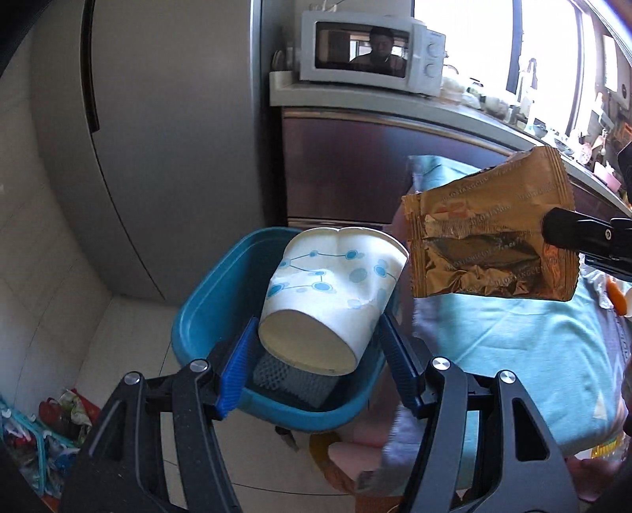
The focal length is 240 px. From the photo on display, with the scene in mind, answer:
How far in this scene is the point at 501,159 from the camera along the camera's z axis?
517 mm

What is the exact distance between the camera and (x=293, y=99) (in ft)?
1.571

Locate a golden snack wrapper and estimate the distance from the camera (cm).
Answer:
(489, 241), 11.1 cm

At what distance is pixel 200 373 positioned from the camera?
0.069 m

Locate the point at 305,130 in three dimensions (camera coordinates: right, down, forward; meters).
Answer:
(-0.034, -0.302, 0.535)

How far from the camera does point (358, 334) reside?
10.5 cm

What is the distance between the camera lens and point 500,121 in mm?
792

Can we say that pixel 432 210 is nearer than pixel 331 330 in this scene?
No

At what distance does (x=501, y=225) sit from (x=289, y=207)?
0.634 m

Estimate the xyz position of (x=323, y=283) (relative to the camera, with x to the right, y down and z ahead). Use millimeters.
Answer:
(2, 15, 123)

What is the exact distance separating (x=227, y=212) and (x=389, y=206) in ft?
1.466

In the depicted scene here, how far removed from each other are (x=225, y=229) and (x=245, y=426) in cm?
64.6

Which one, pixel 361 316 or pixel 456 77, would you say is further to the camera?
pixel 456 77

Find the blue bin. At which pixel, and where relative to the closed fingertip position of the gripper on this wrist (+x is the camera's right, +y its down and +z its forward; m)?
(206, 300), offset (-0.118, 0.013, 0.104)

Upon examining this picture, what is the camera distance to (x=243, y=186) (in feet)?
1.788

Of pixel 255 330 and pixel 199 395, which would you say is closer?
pixel 199 395

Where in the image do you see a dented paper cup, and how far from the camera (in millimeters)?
[336,300], 113 millimeters

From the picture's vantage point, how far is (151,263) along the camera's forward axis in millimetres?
753

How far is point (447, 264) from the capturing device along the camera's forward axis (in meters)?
0.131

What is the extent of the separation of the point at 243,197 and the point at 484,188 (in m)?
0.546
